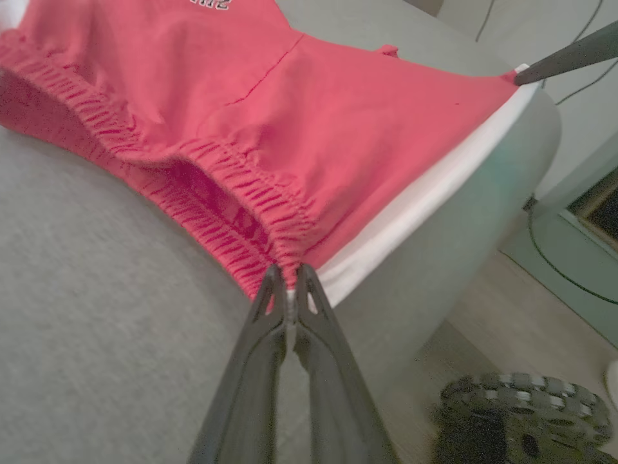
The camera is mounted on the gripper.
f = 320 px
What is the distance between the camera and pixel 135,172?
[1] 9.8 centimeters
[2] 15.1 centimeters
[2] 15.1 centimeters
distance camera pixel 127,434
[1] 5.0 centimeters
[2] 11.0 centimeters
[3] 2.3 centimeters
[2] 11.0 centimeters
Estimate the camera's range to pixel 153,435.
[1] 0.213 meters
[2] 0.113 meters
[2] 0.113 meters
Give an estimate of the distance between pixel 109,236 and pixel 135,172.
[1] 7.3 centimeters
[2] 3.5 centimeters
[2] 3.5 centimeters
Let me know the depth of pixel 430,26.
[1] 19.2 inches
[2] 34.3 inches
[1] 19.2 inches
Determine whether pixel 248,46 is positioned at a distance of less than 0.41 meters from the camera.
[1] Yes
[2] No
[1] Yes
